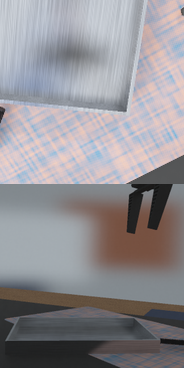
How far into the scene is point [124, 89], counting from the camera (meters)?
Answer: 0.345
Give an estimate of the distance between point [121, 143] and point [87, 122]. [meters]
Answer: 0.044
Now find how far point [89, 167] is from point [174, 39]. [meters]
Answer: 0.164
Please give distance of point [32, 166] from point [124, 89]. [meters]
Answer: 0.133
